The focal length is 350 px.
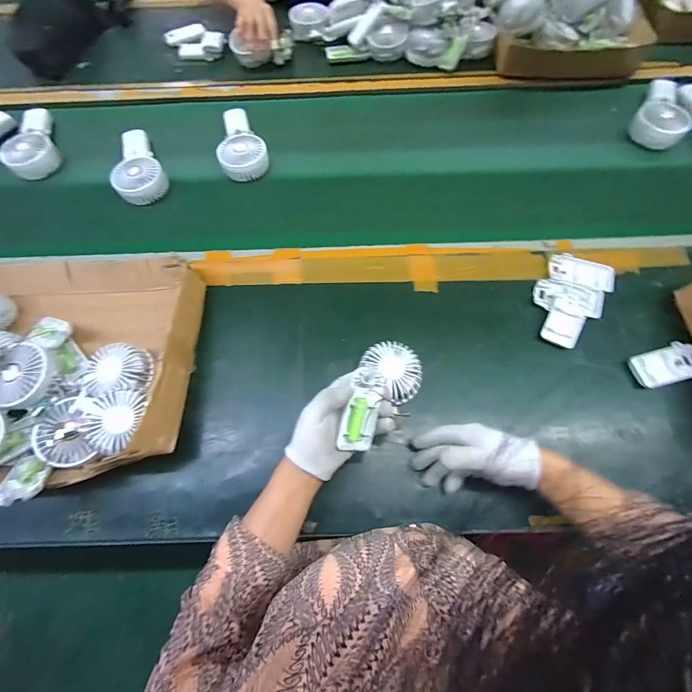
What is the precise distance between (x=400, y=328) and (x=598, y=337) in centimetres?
29.1

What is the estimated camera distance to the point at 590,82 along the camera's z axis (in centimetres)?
71.1

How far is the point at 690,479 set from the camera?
449 mm

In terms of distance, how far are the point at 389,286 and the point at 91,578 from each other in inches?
52.22

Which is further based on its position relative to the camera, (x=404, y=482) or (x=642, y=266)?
(x=642, y=266)

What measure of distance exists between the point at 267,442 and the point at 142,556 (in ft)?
3.547

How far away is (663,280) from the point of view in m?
0.542

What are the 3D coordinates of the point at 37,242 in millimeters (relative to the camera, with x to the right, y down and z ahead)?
(-628, -211, 703)

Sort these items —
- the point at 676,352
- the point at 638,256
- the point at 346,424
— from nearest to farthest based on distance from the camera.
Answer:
1. the point at 346,424
2. the point at 676,352
3. the point at 638,256

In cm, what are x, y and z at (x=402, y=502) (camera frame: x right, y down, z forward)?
(7.3, 20.2, 44.6)

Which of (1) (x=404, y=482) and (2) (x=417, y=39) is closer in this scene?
(1) (x=404, y=482)

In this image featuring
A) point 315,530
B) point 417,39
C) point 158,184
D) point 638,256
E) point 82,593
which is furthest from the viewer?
point 82,593

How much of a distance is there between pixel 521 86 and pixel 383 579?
36.74 inches

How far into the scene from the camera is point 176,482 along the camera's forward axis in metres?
0.465

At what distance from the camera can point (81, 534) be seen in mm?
447

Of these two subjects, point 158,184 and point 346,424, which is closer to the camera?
point 346,424

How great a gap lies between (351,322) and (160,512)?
1.212 ft

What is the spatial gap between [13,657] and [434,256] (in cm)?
153.5

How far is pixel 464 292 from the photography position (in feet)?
1.815

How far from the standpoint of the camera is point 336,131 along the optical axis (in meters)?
0.788

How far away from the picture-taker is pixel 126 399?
0.437 meters

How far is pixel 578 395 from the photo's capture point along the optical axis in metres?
0.489

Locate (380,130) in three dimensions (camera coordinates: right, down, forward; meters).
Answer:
(0.079, -0.501, 0.802)
